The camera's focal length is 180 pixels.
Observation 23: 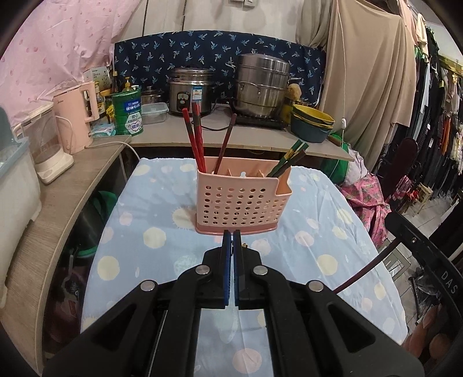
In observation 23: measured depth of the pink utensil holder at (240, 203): 31.9 centimetres
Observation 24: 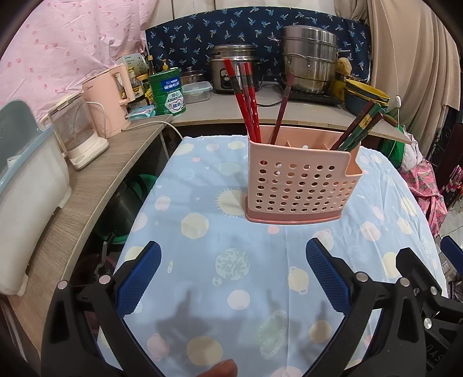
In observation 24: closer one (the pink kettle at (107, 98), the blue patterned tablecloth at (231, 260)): the blue patterned tablecloth
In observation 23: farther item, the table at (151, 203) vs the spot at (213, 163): the table at (151, 203)
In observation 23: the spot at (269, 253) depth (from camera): 33.7 centimetres
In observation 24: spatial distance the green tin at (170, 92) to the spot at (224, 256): 59.2 centimetres
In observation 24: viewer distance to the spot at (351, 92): 55.4 centimetres
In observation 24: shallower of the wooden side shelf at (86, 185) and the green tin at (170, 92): the wooden side shelf
